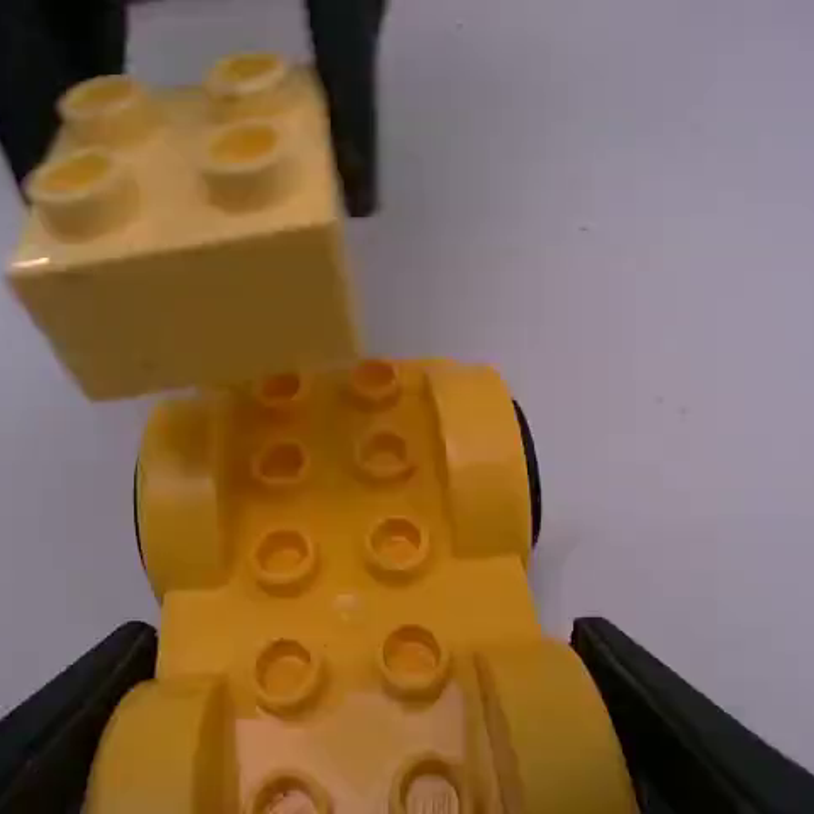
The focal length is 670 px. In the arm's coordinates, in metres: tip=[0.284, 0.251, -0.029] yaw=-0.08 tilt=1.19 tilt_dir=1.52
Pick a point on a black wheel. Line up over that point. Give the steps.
Black wheel: pixel (533, 482)
Going straight down, the gripper lands at: (371, 658)
Offset right in the picture ≈ 0.026 m
Offset up in the picture ≈ 0.022 m
Picture right, in the arm's axes = (cos(yaw), sin(yaw)) = (cos(-0.08), sin(-0.08)) = (0.997, -0.080)
Picture up, in the arm's axes = (-sin(yaw), cos(yaw)) = (0.080, 0.997)
Move = offset right × picture right + offset up × picture up = 0.026 × (0.997, -0.080) + 0.022 × (0.080, 0.997) = (0.028, 0.020) m
New position = tip + move = (0.284, 0.251) + (0.028, 0.020) = (0.312, 0.271) m
Length of the move = √(0.028² + 0.020²) = 0.034 m
Lined up before moving (within 0.02 m)? 0.034 ≥ 0.02, so no
